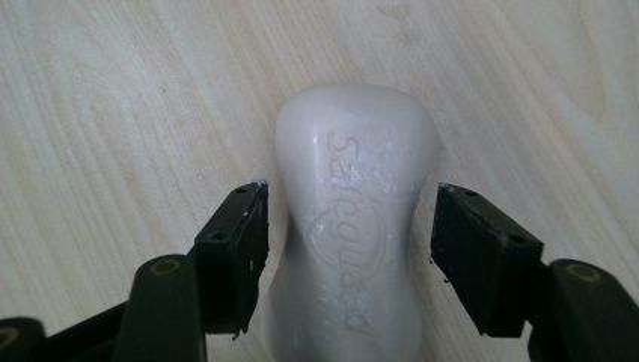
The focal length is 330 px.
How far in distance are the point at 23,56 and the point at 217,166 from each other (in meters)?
0.084

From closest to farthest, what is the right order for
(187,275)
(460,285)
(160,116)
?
(187,275), (460,285), (160,116)

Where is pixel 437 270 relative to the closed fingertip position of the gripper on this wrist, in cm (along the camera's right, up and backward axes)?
(3.7, -2.8, -1.3)

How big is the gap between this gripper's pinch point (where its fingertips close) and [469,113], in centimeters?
5.9

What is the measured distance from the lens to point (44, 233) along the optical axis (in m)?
0.123

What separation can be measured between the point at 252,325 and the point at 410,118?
0.086m

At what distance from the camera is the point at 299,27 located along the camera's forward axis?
0.406 ft

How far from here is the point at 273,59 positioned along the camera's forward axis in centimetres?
12.4

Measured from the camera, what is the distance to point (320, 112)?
0.095 m

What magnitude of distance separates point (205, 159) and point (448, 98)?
0.095m

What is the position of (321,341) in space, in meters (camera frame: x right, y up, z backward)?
(0.001, -0.046, -0.092)

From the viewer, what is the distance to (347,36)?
0.406 feet

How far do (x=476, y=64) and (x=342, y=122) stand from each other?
0.067 metres

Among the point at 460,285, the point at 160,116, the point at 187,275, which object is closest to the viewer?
the point at 187,275

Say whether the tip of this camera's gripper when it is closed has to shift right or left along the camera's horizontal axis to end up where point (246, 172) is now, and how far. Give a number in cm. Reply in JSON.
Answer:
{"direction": "left", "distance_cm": 3.6}

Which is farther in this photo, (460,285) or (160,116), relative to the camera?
(160,116)

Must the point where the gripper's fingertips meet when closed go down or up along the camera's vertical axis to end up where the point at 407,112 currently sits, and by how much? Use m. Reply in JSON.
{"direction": "up", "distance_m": 0.027}

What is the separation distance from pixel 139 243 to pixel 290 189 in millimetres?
67

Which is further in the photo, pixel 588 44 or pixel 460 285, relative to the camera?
pixel 588 44

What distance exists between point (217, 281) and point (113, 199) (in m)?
0.081

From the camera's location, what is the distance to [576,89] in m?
0.125

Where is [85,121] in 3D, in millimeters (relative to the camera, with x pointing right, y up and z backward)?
(-88, 22, -123)

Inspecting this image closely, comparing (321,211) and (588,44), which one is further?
(588,44)

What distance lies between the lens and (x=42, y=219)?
4.84 inches

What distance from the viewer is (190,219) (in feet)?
0.405

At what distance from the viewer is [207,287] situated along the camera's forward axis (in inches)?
2.68

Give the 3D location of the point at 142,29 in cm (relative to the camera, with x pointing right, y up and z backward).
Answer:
(-6.7, 5.7, -12.3)
